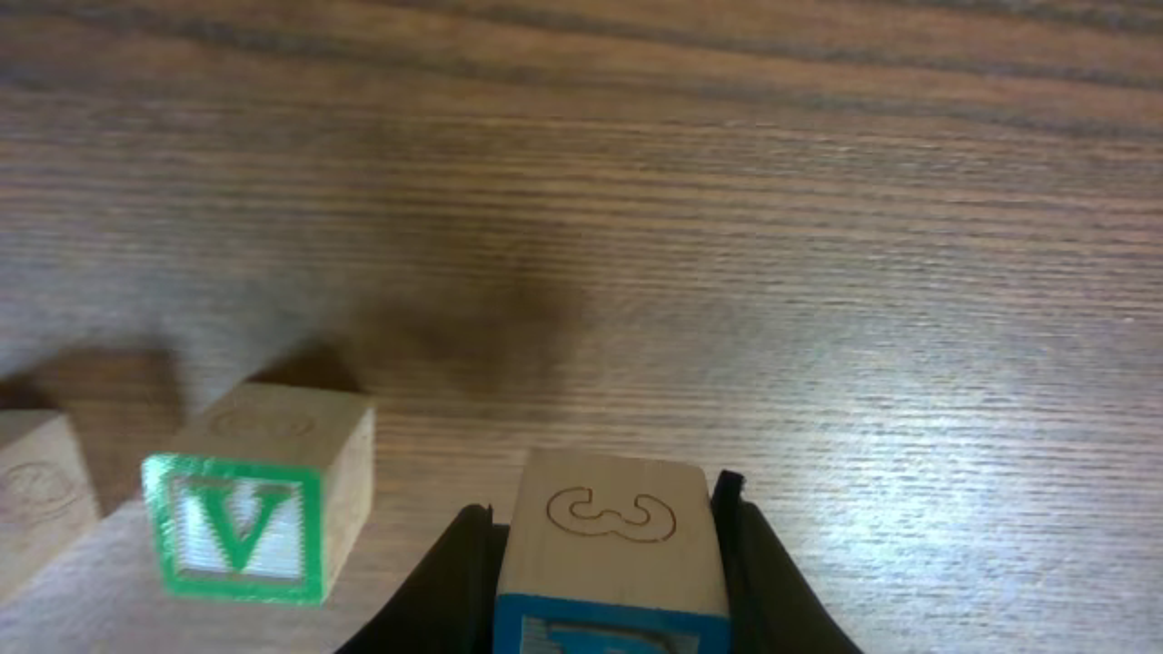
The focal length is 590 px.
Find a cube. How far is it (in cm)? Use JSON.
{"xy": [257, 487], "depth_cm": 10.2}
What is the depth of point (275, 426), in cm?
11.3
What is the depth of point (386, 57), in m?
0.110
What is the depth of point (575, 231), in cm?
12.1
